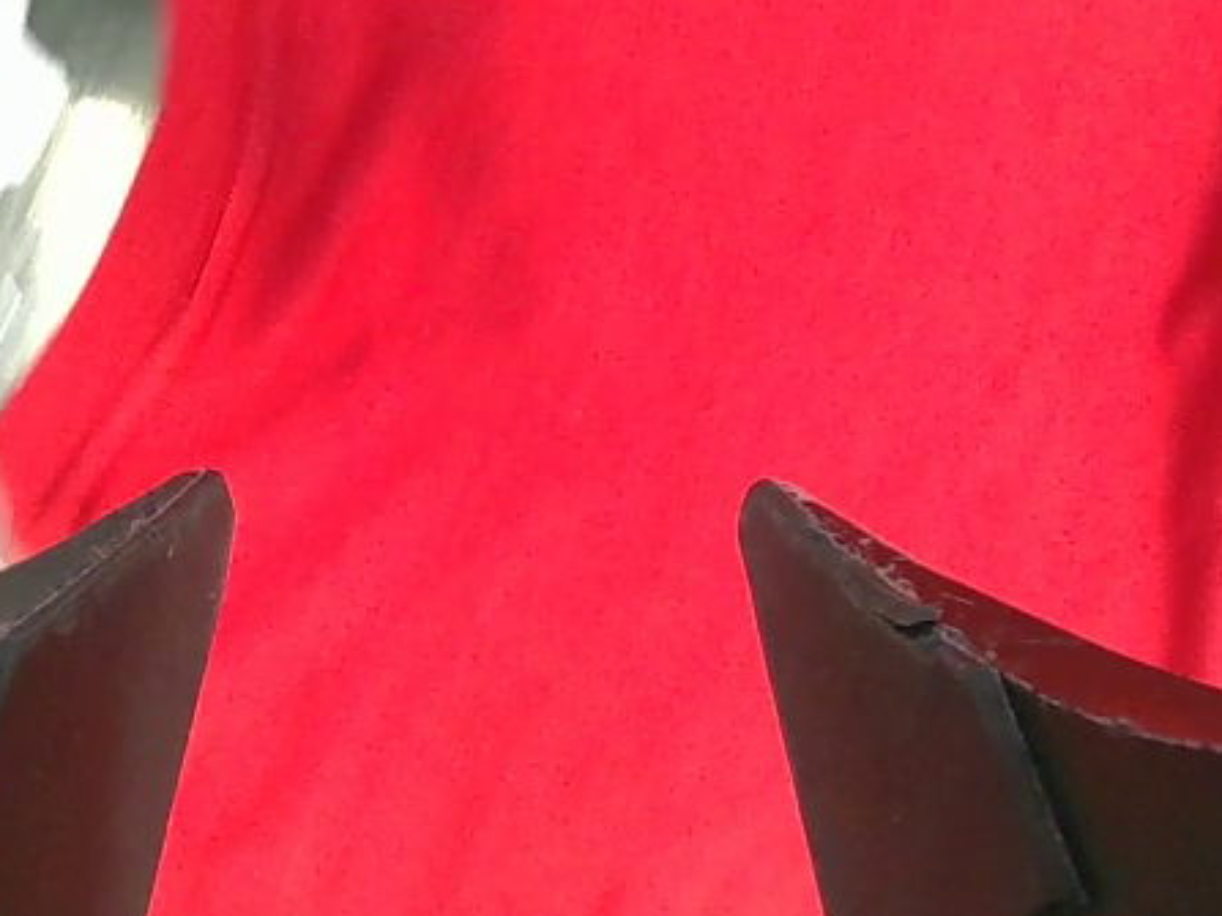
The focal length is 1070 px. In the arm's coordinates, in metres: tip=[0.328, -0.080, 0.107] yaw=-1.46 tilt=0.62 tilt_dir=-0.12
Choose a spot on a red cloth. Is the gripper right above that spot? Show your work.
Red cloth: at (843, 105)
Going straight down, the gripper lands at: (423, 359)
Offset right in the picture ~ 0.091 m
Offset up in the picture ~ 0.055 m
Picture right, in the arm's axes = (cos(yaw), sin(yaw)) = (cos(-1.46), sin(-1.46)) = (0.111, -0.994)
Picture up, in the arm's axes = (-sin(yaw), cos(yaw)) = (0.994, 0.111)
Move = offset right * picture right + offset up * picture up = 0.091 * (0.111, -0.994) + 0.055 * (0.994, 0.111) = (0.065, -0.084) m
Target = tip + move = (0.328, -0.080) + (0.065, -0.084) = (0.393, -0.164) m
Length of the move = sqrt(0.065**2 + (-0.084)**2) = 0.106 m
Lined up (within 0.02 m)? 0.106 >= 0.02, so no
